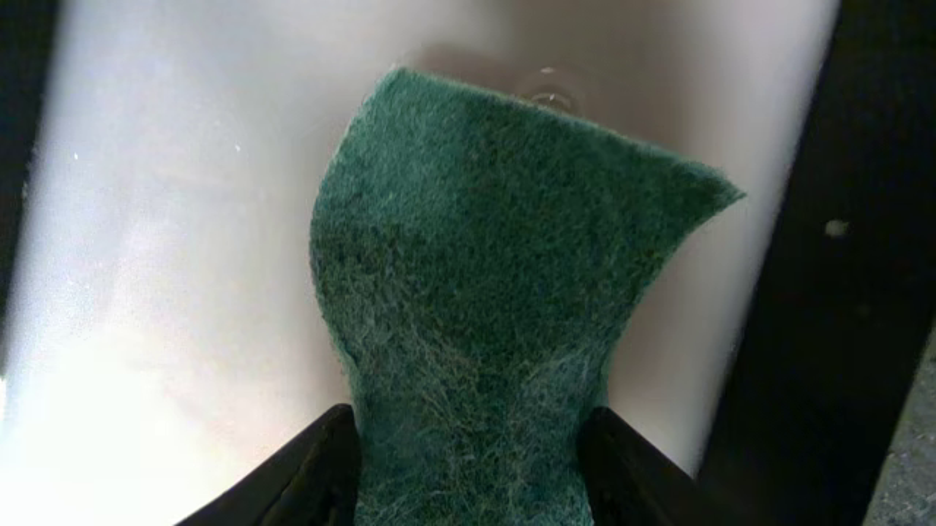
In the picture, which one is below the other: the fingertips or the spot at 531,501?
the spot at 531,501
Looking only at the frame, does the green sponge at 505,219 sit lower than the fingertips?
no
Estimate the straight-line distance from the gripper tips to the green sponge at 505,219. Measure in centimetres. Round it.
4 cm
